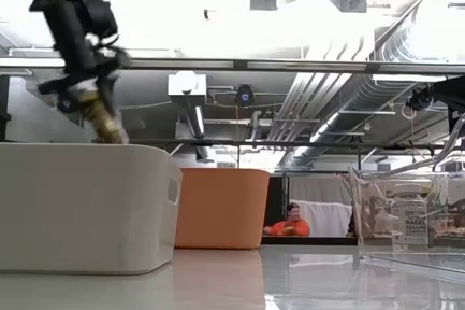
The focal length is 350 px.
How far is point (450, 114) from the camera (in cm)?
45.6
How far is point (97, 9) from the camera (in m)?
0.65
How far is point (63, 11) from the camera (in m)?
0.60
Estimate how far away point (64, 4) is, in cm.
59.7
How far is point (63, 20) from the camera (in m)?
0.60
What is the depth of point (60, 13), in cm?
59.5
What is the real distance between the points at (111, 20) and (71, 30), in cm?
9.9
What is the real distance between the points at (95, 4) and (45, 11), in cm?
9.5
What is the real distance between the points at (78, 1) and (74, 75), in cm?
13.1
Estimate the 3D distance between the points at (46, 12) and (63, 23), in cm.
3.2
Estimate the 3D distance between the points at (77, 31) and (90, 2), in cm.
8.3
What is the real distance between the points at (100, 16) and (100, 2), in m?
0.04
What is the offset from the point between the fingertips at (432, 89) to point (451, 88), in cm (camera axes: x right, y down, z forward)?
1.5, 0.1, -0.9
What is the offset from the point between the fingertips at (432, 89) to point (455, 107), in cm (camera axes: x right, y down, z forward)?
2.9, 1.7, 0.6
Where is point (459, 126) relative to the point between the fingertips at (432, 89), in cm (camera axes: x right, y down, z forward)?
8.6, 2.2, 8.6
